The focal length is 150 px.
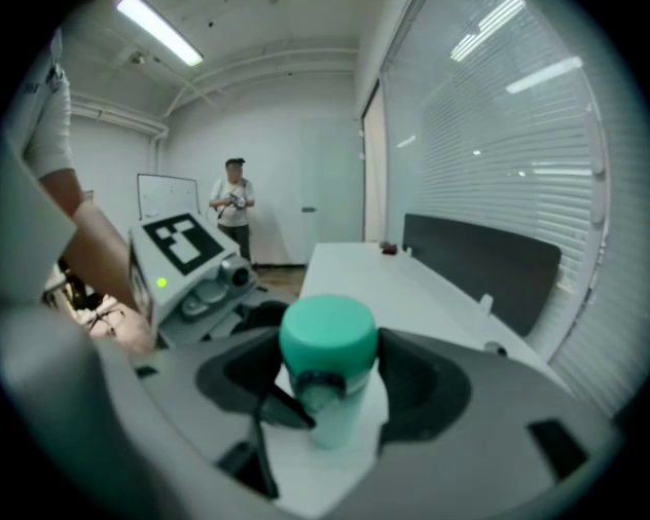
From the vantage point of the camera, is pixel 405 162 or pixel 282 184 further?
pixel 282 184

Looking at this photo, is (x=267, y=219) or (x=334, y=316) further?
(x=267, y=219)

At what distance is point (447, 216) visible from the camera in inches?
21.70

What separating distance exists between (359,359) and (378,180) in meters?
2.384

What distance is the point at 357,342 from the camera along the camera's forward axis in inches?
2.76

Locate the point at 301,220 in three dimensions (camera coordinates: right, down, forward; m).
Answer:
(-0.374, -0.639, 2.420)

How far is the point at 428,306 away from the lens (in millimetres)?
426

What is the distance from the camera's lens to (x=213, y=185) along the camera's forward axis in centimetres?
223.6

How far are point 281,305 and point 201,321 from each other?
3.04 inches

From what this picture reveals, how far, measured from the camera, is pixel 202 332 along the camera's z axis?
0.279ft

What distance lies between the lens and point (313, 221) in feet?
7.403

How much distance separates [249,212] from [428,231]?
2.572 metres

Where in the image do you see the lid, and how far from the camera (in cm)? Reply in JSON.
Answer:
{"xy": [327, 341], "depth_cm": 6.9}

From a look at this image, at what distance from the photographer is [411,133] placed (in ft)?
2.291

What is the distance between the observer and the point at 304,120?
5.762ft

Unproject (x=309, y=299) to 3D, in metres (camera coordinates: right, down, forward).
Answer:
(-0.011, 0.027, 0.101)

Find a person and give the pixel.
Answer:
(232, 207)

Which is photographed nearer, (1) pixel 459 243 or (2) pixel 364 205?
(1) pixel 459 243

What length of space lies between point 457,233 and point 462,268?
13.5 cm
